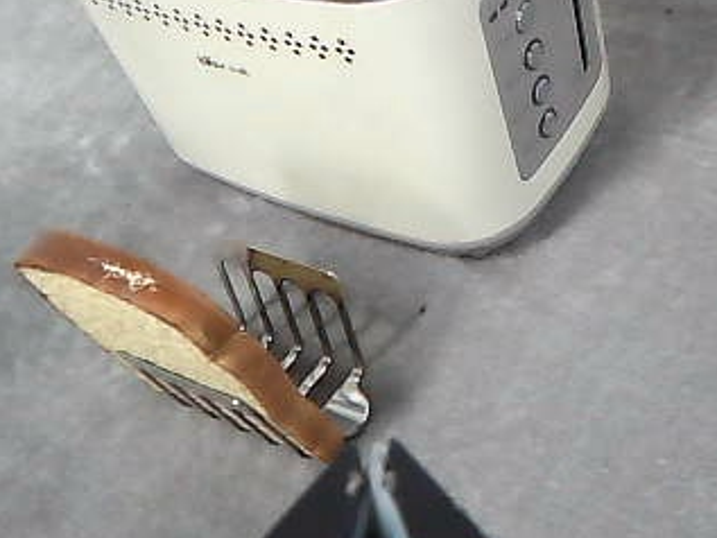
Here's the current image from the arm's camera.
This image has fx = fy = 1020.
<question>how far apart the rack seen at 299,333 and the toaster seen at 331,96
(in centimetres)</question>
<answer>13 centimetres</answer>
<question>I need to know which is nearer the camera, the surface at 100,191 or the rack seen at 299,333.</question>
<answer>The rack seen at 299,333</answer>
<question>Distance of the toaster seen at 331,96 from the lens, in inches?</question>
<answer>17 inches</answer>
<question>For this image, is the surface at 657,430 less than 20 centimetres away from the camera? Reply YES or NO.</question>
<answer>NO</answer>
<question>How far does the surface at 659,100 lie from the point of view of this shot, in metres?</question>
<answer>0.54 metres</answer>
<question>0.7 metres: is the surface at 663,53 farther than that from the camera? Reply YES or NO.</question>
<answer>NO</answer>
